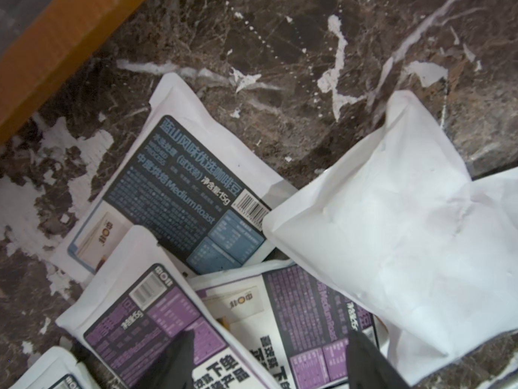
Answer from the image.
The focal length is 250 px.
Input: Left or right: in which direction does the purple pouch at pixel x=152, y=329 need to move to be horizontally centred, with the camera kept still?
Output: right
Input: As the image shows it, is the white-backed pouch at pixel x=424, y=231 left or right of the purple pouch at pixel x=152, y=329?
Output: right
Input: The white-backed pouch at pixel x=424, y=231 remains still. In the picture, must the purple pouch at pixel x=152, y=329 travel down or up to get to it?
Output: up
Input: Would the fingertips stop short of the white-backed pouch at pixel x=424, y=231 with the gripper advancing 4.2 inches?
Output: no
